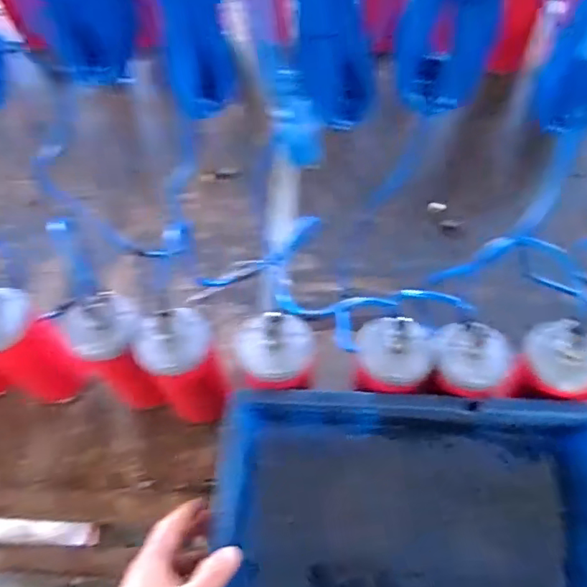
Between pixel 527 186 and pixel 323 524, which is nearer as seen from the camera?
pixel 323 524

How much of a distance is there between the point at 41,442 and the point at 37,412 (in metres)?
0.037

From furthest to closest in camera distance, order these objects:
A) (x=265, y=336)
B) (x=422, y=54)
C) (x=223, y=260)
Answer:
(x=223, y=260) → (x=265, y=336) → (x=422, y=54)

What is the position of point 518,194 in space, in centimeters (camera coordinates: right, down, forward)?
(35.7, -15.5, 84.9)

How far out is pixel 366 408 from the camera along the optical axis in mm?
561

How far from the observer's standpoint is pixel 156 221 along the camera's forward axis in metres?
0.844

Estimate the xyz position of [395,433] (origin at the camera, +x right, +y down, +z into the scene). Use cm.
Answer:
(11.7, 16.0, 59.0)

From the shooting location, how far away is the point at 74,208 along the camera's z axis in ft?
2.515

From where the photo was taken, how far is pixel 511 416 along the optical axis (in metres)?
0.527

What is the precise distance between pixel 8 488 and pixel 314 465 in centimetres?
37.7

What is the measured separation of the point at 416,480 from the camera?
0.577 metres

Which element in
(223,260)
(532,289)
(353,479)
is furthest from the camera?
(223,260)

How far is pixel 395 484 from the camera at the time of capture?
58.3 centimetres

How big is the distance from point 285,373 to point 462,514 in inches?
9.98

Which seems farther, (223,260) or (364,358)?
(223,260)

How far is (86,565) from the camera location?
65.8 centimetres

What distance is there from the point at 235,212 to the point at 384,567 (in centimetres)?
54.7

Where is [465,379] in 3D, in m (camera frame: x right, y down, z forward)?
(0.176, 0.089, 0.531)

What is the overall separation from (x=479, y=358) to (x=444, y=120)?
520 mm

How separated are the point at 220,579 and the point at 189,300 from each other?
43.0 centimetres

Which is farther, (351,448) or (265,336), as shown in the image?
(351,448)

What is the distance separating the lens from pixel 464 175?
90.8cm

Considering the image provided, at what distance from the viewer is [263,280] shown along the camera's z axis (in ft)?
2.489
